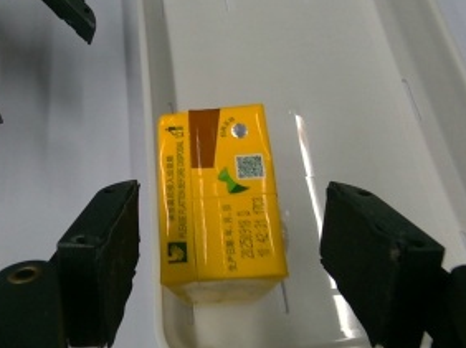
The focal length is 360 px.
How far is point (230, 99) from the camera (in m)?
0.263
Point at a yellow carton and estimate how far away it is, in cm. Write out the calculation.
Position in the image: (222, 249)
Edge pixels: (161, 211), (276, 200)
Size in pixels = √((276 − 161)² + (211 − 200)²) = 116 px
Real size ≈ 3.8 cm
Depth = focal length × real size / size in pixels = 360 × 3.8 / 116 = 11.8 cm
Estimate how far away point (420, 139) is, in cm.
24.4
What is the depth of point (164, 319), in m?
0.176
